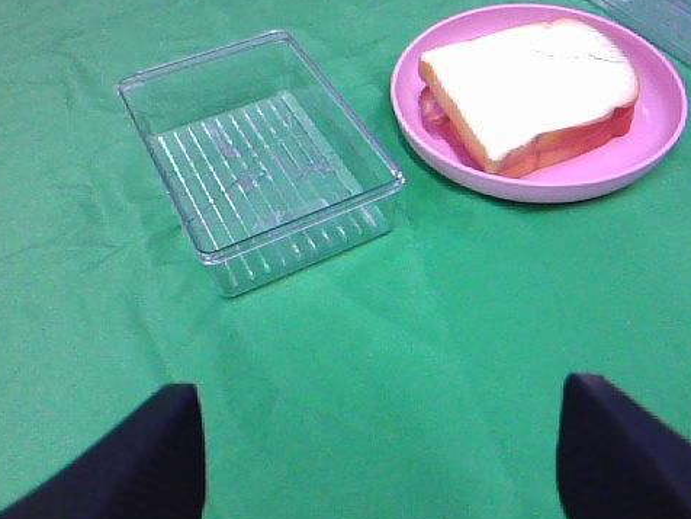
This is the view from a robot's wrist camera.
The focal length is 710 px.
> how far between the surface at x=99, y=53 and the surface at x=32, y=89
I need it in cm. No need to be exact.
6 cm
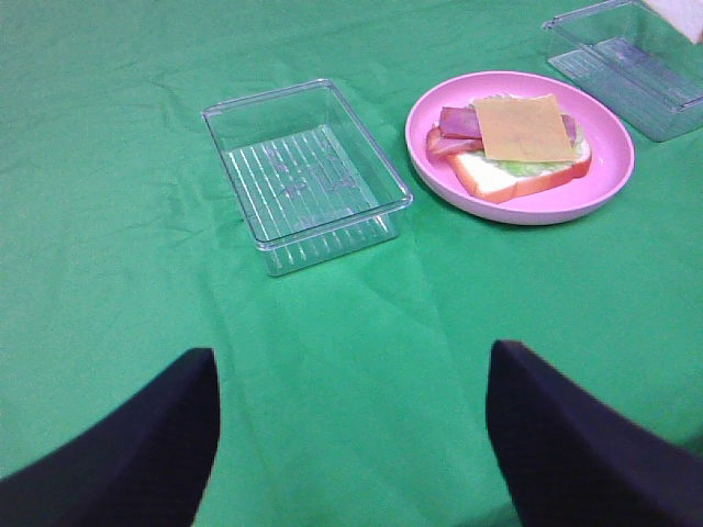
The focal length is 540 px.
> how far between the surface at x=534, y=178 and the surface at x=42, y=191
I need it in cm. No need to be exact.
46 cm
